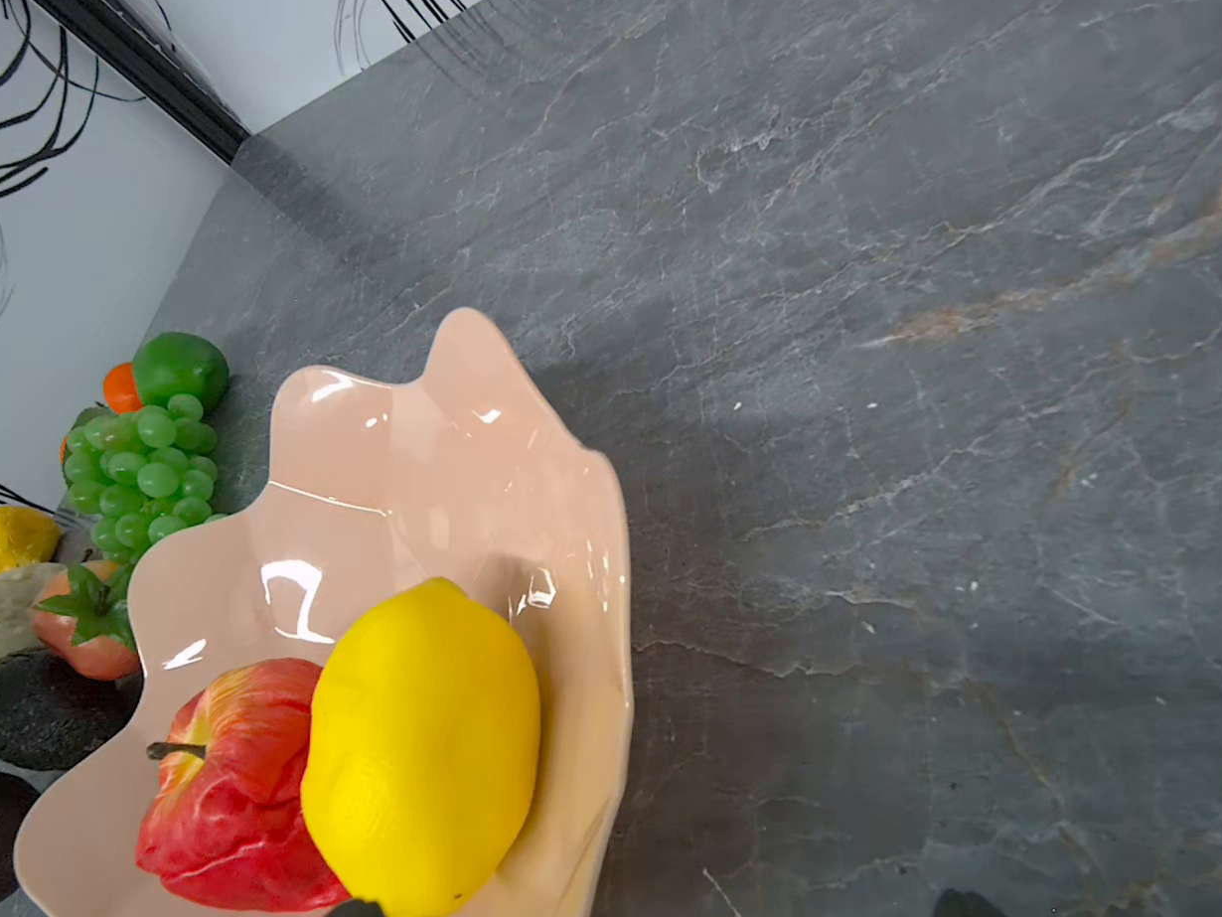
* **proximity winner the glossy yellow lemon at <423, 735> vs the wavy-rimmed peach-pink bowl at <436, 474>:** the glossy yellow lemon
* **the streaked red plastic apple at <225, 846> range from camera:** 0.184 m
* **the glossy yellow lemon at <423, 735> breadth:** 0.066 m
